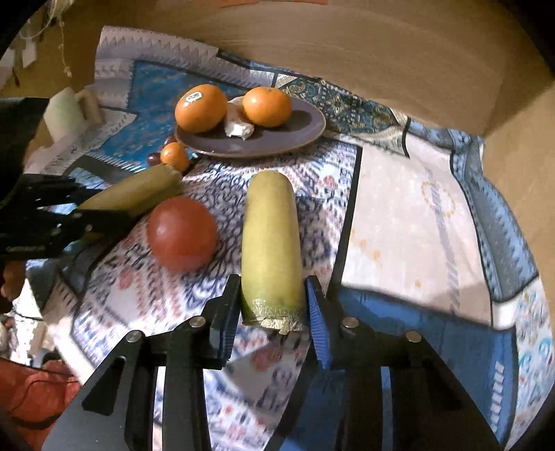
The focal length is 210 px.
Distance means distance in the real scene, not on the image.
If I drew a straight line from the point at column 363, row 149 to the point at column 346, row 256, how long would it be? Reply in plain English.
The vector from the point at column 363, row 149 to the point at column 346, row 256 has a length of 6.4 in.
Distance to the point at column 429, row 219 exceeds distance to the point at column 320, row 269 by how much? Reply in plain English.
The depth of the point at column 429, row 219 minus the depth of the point at column 320, row 269 comes out to 1.4 in.
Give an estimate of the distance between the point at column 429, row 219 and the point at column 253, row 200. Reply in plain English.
The estimated distance from the point at column 253, row 200 to the point at column 429, row 219 is 6.8 in.
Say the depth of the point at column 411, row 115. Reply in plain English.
Seen from the camera, the point at column 411, row 115 lies at a depth of 10.5 in.
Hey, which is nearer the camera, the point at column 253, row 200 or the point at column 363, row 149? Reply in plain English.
Between the point at column 253, row 200 and the point at column 363, row 149, the one that comes first in depth is the point at column 253, row 200.
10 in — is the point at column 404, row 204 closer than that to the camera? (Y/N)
Y
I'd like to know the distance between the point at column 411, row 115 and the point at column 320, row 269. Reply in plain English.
Measured point to point, the point at column 411, row 115 and the point at column 320, row 269 are 12.8 in apart.
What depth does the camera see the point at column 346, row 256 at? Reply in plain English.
Measured from the camera, the point at column 346, row 256 is 5.7 in away.
